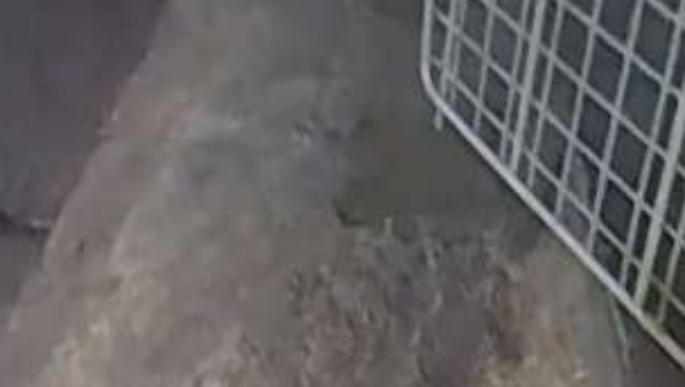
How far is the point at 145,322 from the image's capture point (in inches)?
37.19

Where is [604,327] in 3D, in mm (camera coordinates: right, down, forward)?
(161, 82, 849)

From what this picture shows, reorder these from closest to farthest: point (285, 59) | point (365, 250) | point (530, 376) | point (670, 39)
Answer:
point (670, 39) < point (530, 376) < point (365, 250) < point (285, 59)

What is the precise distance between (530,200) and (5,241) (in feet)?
1.49

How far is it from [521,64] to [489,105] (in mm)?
58

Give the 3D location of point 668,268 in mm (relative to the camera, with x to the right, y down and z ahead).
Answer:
(168, 39, 719)

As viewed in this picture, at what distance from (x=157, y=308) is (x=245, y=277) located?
6.7cm

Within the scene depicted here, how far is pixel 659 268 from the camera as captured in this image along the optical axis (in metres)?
0.72

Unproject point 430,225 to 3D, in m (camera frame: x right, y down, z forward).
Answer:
(0.058, 0.021, 0.918)

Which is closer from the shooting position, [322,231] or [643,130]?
[643,130]

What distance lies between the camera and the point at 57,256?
3.706ft

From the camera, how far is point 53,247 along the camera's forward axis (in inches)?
44.29

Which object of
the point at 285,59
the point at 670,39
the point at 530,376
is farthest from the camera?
the point at 285,59

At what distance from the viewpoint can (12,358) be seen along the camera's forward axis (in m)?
1.01

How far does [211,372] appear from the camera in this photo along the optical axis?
88.4cm

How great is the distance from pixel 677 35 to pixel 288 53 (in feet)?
1.79

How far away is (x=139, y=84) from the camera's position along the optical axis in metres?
1.29

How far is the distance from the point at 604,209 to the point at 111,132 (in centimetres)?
64.5

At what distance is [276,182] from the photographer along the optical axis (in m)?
1.10

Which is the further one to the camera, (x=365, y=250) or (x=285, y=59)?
(x=285, y=59)

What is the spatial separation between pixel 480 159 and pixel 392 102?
130 millimetres

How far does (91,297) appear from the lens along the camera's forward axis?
3.274 ft

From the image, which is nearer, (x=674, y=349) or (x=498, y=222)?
(x=674, y=349)
